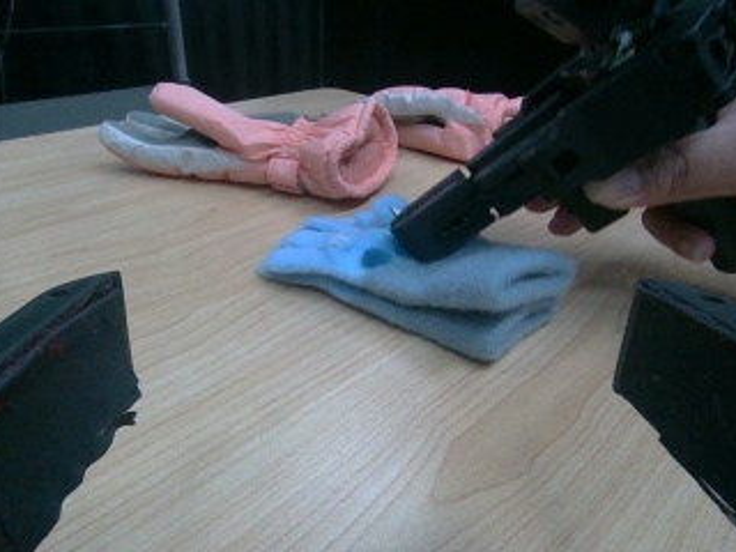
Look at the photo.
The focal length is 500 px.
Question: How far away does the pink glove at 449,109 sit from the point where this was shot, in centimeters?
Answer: The pink glove at 449,109 sits about 39.3 centimeters away.

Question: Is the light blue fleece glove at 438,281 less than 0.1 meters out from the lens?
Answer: No

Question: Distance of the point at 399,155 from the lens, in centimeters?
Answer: 42.0 centimeters or so.

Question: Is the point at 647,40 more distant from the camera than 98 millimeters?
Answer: Yes

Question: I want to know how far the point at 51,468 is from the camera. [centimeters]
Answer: Roughly 6.5 centimeters.

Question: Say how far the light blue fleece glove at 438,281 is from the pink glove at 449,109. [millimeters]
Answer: ~231 millimeters

